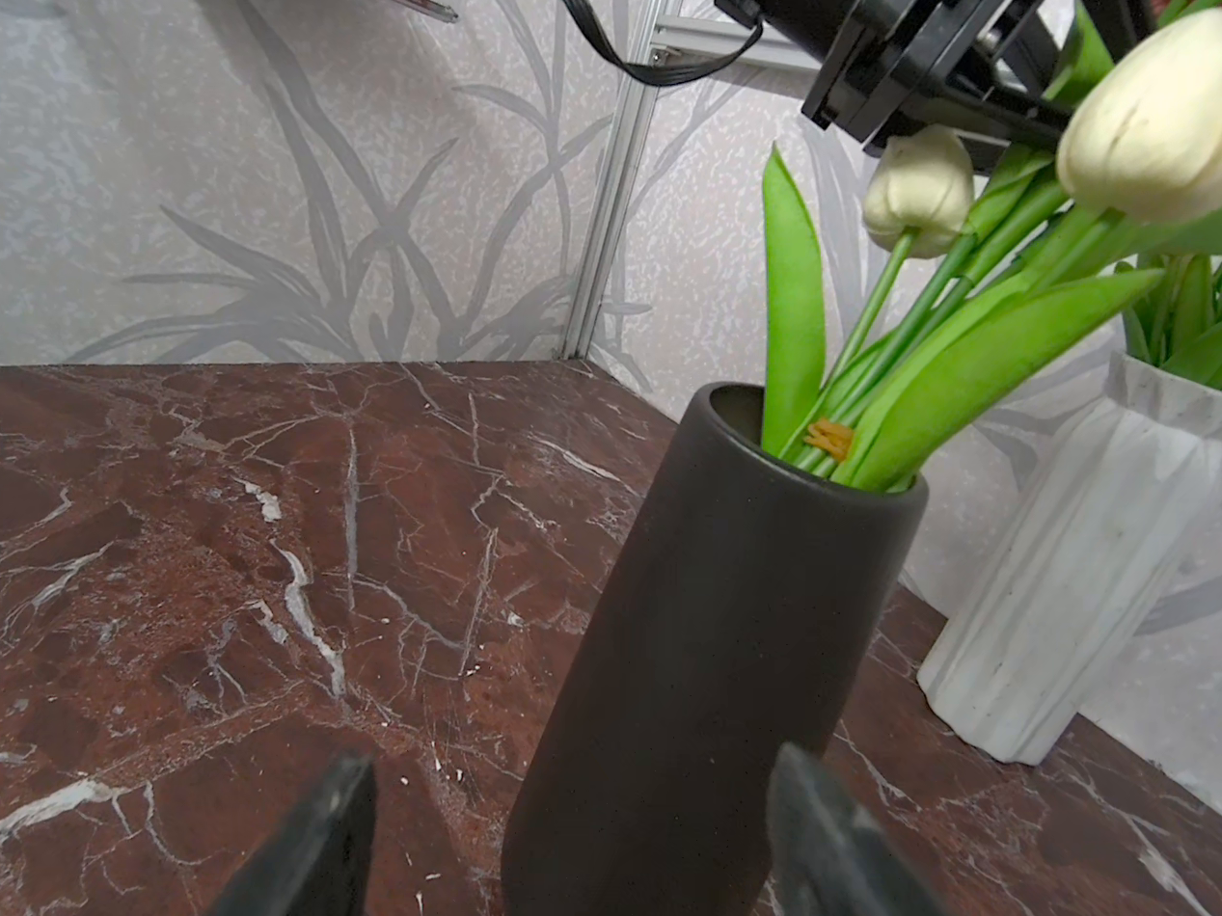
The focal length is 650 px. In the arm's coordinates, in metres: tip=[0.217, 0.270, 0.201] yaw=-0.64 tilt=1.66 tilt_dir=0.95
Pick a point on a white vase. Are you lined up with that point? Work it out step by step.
White vase: at (1087, 546)
Where the gripper would land if lowered vertically: below the picture
Offset right in the picture ~ 0.321 m
Offset up in the picture ~ 0.242 m
Picture right, in the arm's axes = (cos(yaw), sin(yaw)) = (cos(-0.64), sin(-0.64)) = (0.802, -0.597)
Picture up, in the arm's axes = (-sin(yaw), cos(yaw)) = (0.597, 0.802)
Move = offset right * picture right + offset up * picture up = 0.321 * (0.802, -0.597) + 0.242 * (0.597, 0.802) = (0.402, 0.002) m
Goal = tip + move = (0.217, 0.270) + (0.402, 0.002) = (0.619, 0.272) m
Length of the move = sqrt(0.402**2 + 0.002**2) = 0.402 m
Lined up (within 0.02 m)? 0.402 >= 0.02, so no
